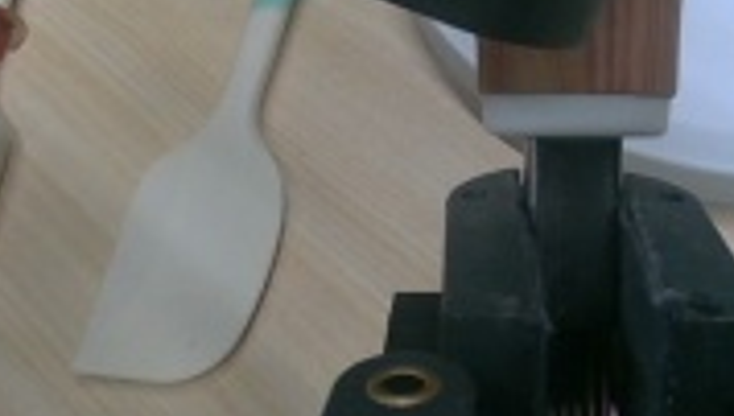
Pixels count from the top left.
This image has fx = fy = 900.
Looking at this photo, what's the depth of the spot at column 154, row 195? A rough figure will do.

23 cm, roughly.

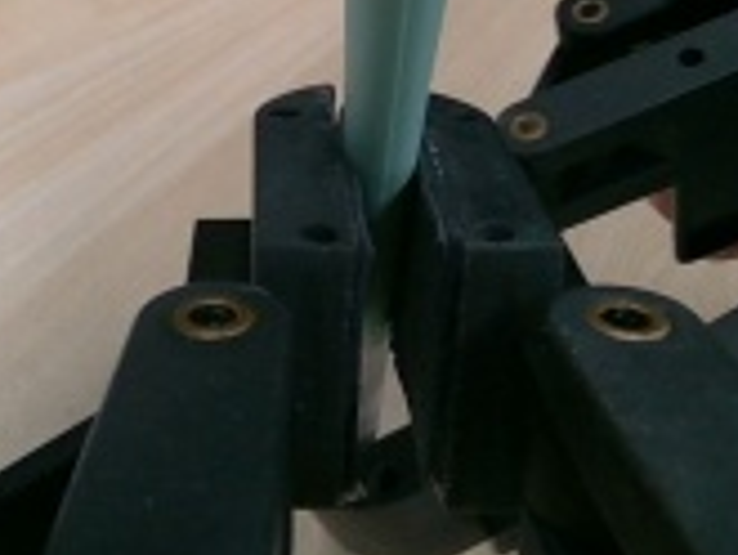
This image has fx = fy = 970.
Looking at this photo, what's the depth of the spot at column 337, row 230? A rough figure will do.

9 cm, roughly.

